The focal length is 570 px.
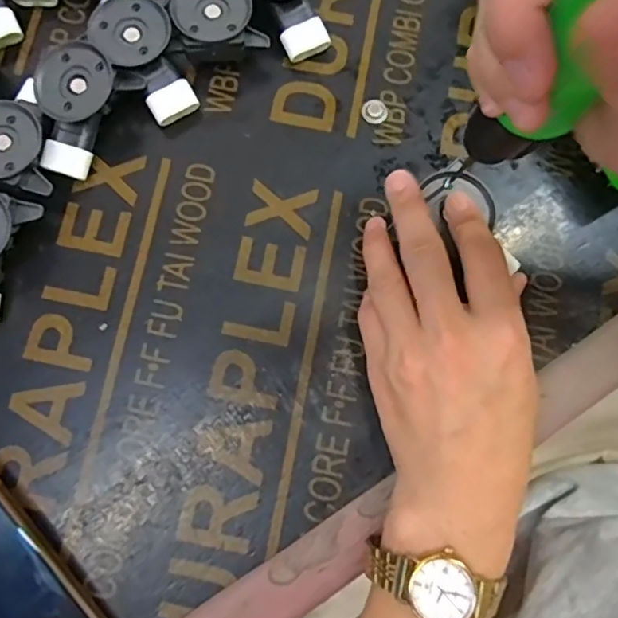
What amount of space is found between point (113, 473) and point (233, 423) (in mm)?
64

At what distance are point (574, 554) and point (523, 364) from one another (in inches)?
5.16

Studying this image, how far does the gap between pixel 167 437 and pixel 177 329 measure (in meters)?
0.055

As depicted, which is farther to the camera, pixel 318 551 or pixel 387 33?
pixel 387 33

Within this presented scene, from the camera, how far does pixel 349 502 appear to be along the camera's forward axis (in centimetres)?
28.6

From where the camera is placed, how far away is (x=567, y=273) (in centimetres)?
31.0

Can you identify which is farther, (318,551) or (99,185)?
(99,185)

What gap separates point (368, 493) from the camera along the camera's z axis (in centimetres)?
28.4

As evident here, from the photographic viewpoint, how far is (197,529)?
282 millimetres

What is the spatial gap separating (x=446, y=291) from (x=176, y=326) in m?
0.140

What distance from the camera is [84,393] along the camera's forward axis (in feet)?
0.958

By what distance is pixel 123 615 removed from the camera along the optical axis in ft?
0.900

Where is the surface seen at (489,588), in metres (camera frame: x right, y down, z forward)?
(0.074, 0.115, 0.240)

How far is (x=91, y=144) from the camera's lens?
0.988ft

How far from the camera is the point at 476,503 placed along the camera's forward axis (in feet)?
0.796

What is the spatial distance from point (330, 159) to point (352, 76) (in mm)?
53

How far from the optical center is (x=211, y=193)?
311 mm

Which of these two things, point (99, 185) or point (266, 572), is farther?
point (99, 185)

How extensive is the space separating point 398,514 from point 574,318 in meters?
0.144

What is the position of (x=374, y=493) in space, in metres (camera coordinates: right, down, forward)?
(0.032, 0.091, 0.284)

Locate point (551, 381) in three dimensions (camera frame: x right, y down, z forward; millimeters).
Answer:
(125, 37, 296)
